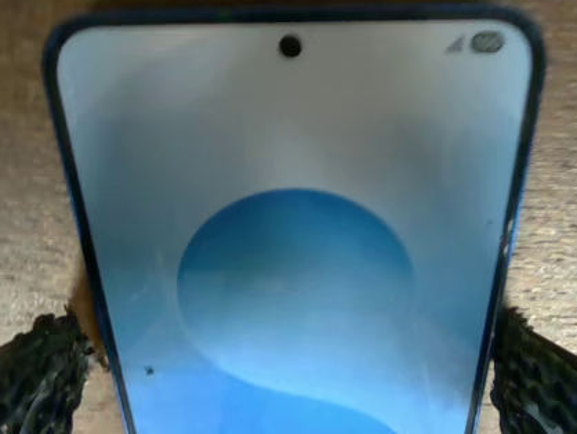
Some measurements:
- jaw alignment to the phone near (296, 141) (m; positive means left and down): [0.000, -0.047]
